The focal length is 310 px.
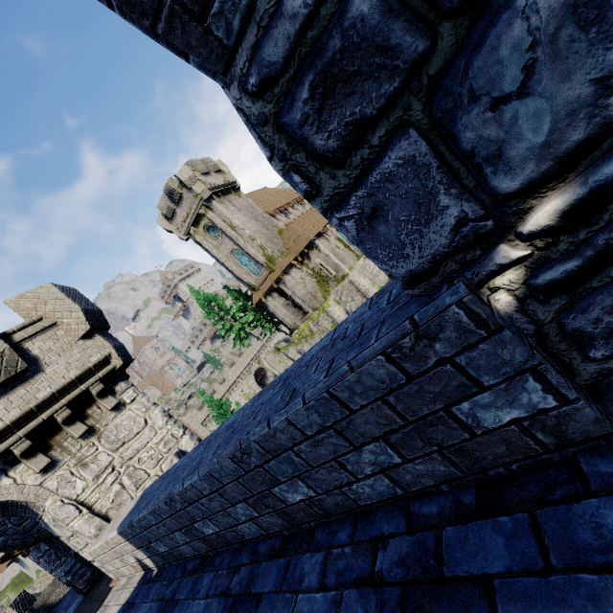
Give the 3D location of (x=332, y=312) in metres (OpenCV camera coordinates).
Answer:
(2.77, 0.65, 32.19)

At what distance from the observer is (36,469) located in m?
7.29

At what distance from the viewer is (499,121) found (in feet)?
3.77

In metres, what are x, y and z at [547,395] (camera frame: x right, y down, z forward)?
(1.11, 0.41, 1.41)

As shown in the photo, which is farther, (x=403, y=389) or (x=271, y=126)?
(x=403, y=389)

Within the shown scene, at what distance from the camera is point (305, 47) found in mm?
1243

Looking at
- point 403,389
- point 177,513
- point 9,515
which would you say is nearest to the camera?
point 403,389

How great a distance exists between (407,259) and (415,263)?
0.04m

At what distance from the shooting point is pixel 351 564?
214 centimetres

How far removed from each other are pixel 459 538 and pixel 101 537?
26.6 feet

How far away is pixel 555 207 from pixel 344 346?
52.4 inches

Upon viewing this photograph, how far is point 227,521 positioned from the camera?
338 cm

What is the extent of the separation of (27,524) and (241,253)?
26.3 metres

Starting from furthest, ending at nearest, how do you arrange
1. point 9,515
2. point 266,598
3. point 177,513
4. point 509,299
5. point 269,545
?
point 9,515
point 177,513
point 269,545
point 266,598
point 509,299

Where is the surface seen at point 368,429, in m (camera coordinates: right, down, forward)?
(0.39, 0.77, 1.92)

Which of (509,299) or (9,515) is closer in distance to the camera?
(509,299)

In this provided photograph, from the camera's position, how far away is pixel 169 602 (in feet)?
13.5

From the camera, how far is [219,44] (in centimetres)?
134

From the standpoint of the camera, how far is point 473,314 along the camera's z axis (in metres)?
1.35

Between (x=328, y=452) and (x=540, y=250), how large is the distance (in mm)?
1755

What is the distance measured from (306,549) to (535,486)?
1984 millimetres

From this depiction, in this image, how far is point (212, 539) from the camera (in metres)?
3.81
